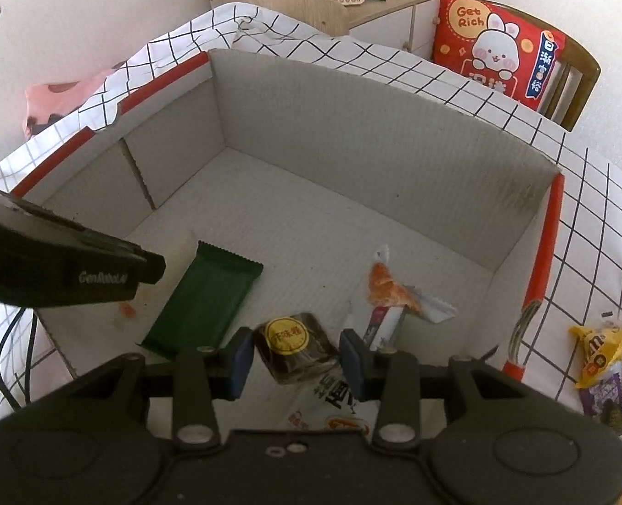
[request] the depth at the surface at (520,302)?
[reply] The camera is 12.0 cm from the surface at (520,302).
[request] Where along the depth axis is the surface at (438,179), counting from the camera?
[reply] Its depth is about 20.7 cm.
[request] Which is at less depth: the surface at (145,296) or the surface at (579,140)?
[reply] The surface at (145,296), I think.
